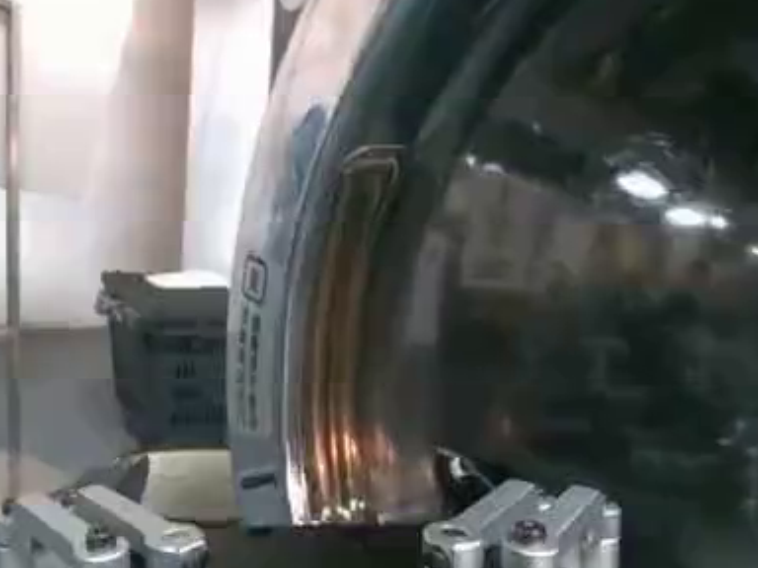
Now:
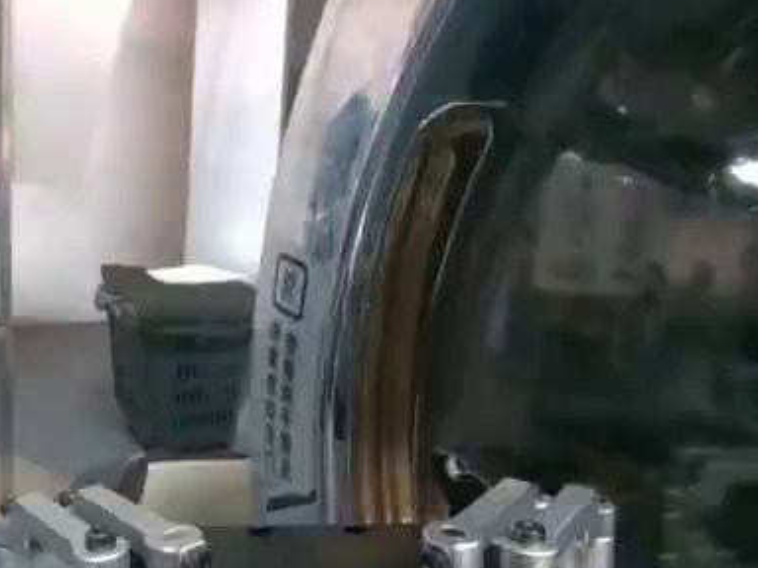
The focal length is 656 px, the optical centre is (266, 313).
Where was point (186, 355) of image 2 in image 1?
[184, 356]
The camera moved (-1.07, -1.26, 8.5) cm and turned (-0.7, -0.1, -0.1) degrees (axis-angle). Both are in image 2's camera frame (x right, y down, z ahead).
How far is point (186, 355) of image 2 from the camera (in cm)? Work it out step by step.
In image 1: (184, 356)
Lens distortion: small
With the camera's turn undone = (184, 356) rotated by (0.7, 0.1, 0.1) degrees = (185, 348)
Shift in y = 348 - 355 = -7 px, too small to triangulate
Depth by eye ~ 155.6 cm
